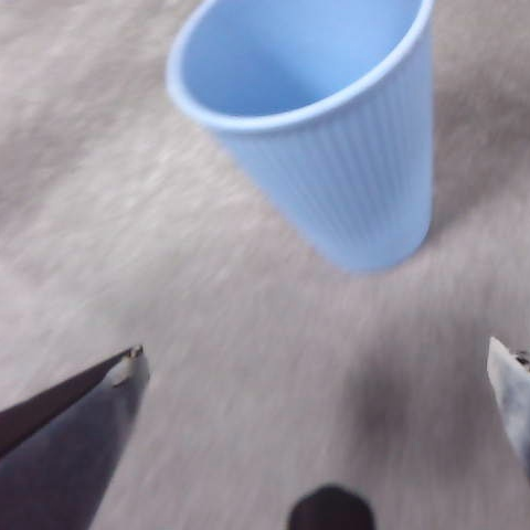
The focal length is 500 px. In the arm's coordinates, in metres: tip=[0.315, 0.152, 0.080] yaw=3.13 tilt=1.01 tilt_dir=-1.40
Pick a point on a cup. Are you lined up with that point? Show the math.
Cup: at (315, 123)
Where the gripper would land if lowered straight down: (371, 435)
Offset right in the image ≈ 0.007 m (measured parallel to the ground, though from here the point appears left of the landing spot)
Offset up in the image ≈ 0.049 m
Image right, in the arm's axes = (cos(yaw), sin(yaw)) = (cos(3.13), sin(3.13)) = (-1.000, 0.012)
Image up, in the arm's axes = (-sin(yaw), cos(yaw)) = (-0.012, -1.000)
Move = offset right × image right + offset up × image up = 0.007 × (-1.000, 0.012) + 0.049 × (-0.012, -1.000) = (-0.008, -0.049) m
New position = tip + move = (0.315, 0.152) + (-0.008, -0.049) = (0.307, 0.103) m
Length of the move = √((-0.008)² + (-0.049)²) = 0.050 m
Lined up (within 0.02 m)? 0.050 ≥ 0.02, so no
